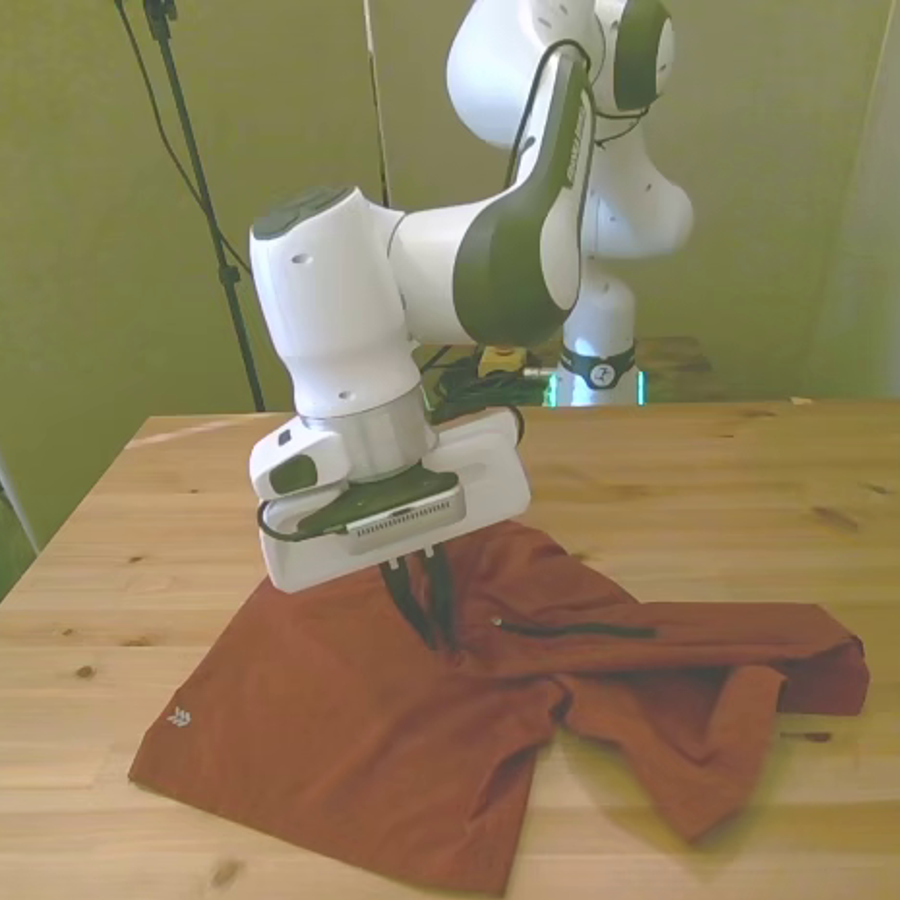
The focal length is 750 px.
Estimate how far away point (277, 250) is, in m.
0.442
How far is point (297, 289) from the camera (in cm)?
44.6
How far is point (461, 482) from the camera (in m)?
0.546
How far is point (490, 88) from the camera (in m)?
0.590
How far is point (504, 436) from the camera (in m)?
0.543
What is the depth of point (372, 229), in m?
0.463
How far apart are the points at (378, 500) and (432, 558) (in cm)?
6.8
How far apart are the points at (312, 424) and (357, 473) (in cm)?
4.3
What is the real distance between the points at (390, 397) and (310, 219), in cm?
11.7
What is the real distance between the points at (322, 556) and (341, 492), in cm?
5.4
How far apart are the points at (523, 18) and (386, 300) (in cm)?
29.4
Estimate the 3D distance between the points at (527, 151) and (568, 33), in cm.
17.3
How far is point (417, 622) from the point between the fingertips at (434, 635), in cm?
3.0
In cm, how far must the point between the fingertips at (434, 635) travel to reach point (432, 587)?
5.4
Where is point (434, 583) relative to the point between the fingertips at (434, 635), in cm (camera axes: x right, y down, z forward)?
0.2, -4.7, -3.1
